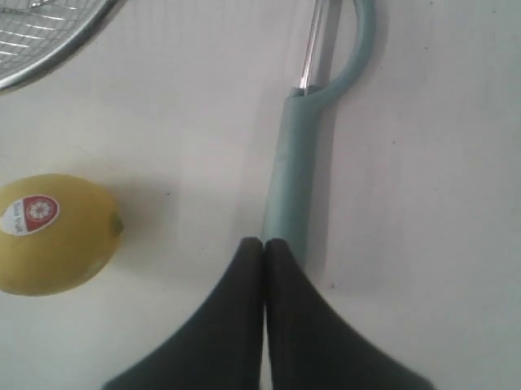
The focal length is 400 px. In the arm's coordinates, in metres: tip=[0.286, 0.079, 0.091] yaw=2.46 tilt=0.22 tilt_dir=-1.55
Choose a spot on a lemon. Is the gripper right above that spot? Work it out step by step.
Lemon: pixel (60, 221)
Where the gripper would land: (282, 221)
Gap right in the image ≈ -0.090 m
Gap up in the image ≈ 0.006 m
Image right, in the arm's axes = (cos(yaw), sin(yaw)) = (cos(2.46), sin(2.46)) = (-0.777, 0.630)
Image up, in the arm's axes = (-sin(yaw), cos(yaw)) = (-0.630, -0.777)
Move = gap right × image right + gap up × image up = -0.090 × (-0.777, 0.630) + 0.006 × (-0.630, -0.777) = (0.066, -0.061) m
New position = tip + move = (0.286, 0.079) + (0.066, -0.061) = (0.352, 0.018) m
Distance to move = √(0.066² + (-0.061)²) = 0.090 m
Lined up (within 0.02 m)? 0.090 ≥ 0.02, so no
